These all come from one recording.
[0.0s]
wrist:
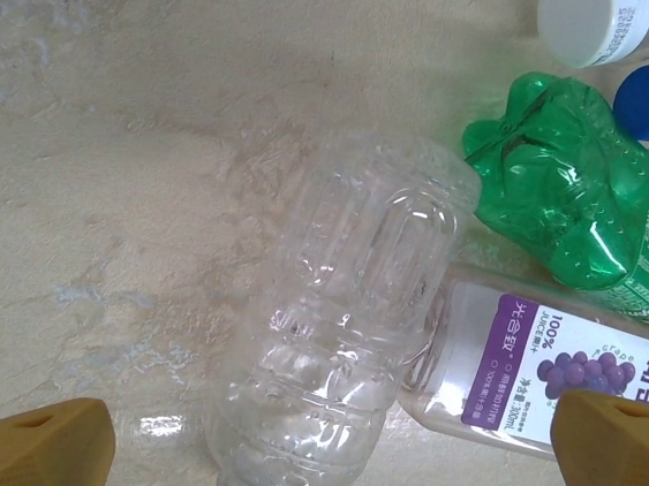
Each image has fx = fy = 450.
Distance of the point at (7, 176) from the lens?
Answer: Approximately 17.0 cm.
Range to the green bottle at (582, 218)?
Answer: Approximately 16.4 cm.
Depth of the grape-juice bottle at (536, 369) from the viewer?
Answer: Approximately 17.4 cm.
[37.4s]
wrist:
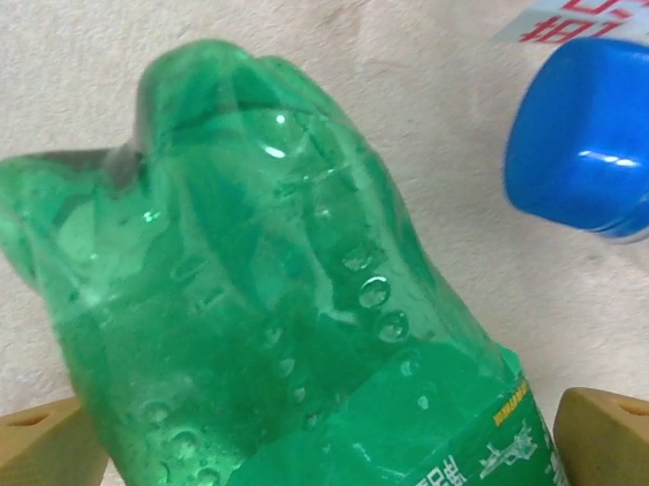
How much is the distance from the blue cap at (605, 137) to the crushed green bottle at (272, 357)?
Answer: Approximately 5.9 cm.
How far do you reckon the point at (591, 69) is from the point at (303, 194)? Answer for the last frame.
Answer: Approximately 4.7 cm.
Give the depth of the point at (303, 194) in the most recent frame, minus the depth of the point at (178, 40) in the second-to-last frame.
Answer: -10.2 cm.
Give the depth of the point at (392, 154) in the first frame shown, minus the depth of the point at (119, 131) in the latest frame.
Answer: 4.2 cm.
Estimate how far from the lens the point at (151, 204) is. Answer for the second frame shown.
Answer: Approximately 7.5 cm.
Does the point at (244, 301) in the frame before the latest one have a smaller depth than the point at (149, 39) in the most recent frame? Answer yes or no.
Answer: No.
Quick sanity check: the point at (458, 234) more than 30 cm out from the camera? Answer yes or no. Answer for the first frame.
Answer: No.
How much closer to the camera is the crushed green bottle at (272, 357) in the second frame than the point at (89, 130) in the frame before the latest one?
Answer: 10.2 cm.
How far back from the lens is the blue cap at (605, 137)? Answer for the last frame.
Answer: Approximately 6.3 cm.
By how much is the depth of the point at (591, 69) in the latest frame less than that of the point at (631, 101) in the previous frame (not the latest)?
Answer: 11.9 cm.
